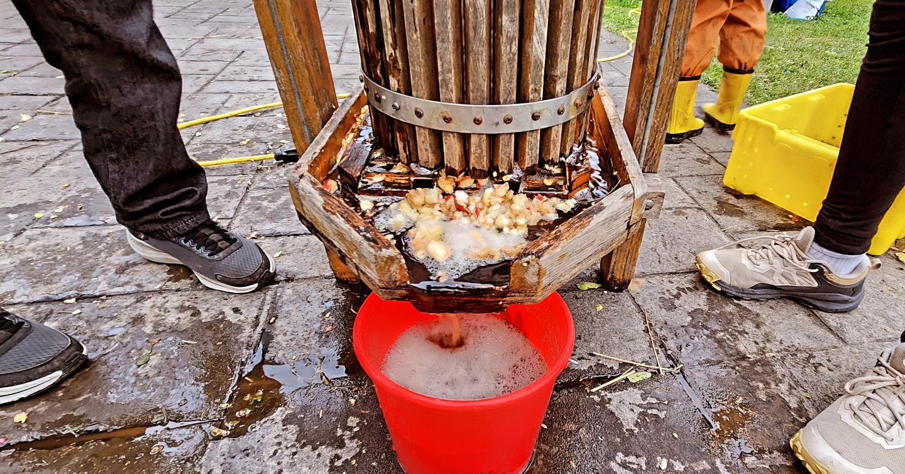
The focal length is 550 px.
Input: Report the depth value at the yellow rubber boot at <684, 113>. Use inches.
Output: 59.2 inches.
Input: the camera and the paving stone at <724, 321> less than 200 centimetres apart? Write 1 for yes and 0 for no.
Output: 1
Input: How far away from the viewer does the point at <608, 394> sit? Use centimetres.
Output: That's 81.0 centimetres.
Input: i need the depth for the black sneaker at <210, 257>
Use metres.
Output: Around 0.993 metres.
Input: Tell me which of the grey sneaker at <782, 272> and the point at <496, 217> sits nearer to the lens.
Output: It looks like the point at <496, 217> is nearer.
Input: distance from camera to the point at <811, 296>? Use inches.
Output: The camera is 36.8 inches from the point at <811, 296>.
